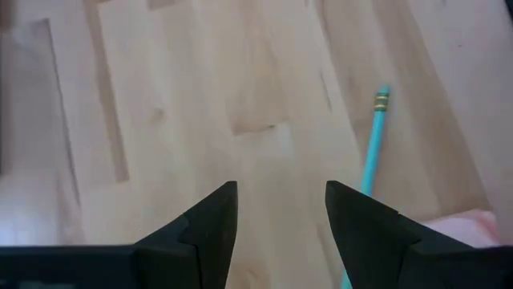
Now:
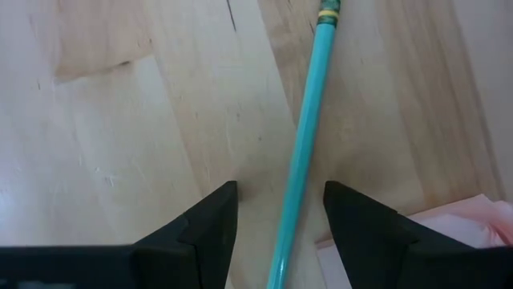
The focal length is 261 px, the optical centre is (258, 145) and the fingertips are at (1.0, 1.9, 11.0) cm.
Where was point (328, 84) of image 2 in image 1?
[382, 148]
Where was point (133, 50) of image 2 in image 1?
[276, 117]
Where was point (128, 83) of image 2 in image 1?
[274, 141]
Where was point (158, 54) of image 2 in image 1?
[290, 122]
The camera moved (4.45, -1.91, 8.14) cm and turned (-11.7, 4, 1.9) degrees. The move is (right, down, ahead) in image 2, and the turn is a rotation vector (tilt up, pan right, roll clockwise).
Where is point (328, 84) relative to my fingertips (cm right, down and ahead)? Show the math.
Match in image 1: (382, 148)
Lens distortion: small
With the camera's turn undone = (382, 148) rotated by (11.7, -4, -1.9) degrees = (362, 91)
Shift in x = 362 − 328 = 34 px
Pixels from centre = 362 − 258 = 104 px
Depth = (focal length × move right − pixels from centre × move ahead) / shift = (261 × 4.45 − 104 × 8.14) / 34 = (1161.45 − 846.56) / 34 = 314.89 / 34 = 9.3 cm
Right of the camera = (x − centre x) × depth / focal length = (328 − 258) × 9.3 / 261 = 2.5 cm
Down from the camera = (y − centre y) × depth / focal length = (84 − 145) × 9.3 / 261 = -2.2 cm
From the fingertips = (right, down, depth) − fingertips = (2.5, -2.2, 9.3) − (1.0, 1.9, 11.0) = (1.5, -4.1, -1.7) cm
Would closing now pinch that exact spot? no
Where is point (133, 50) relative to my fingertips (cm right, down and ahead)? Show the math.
Match in image 1: (276, 117)
Lens distortion: small
With the camera's turn undone = (276, 117) rotated by (11.7, -4, -1.9) degrees = (256, 61)
Shift in x = 256 − 133 = 123 px
Pixels from centre = 256 − 258 = -2 px
Depth = (focal length × move right − pixels from centre × move ahead) / shift = (261 × 4.45 − (-2) × 8.14) / 123 = (1161.45 − (-16.28)) / 123 = 1177.73 / 123 = 9.6 cm
Right of the camera = (x − centre x) × depth / focal length = (133 − 258) × 9.6 / 261 = -4.6 cm
Down from the camera = (y − centre y) × depth / focal length = (50 − 145) × 9.6 / 261 = -3.5 cm
From the fingertips = (right, down, depth) − fingertips = (-4.6, -3.5, 9.6) − (1.0, 1.9, 11.0) = (-5.6, -5.4, -1.4) cm
Would closing now pinch that exact spot? no
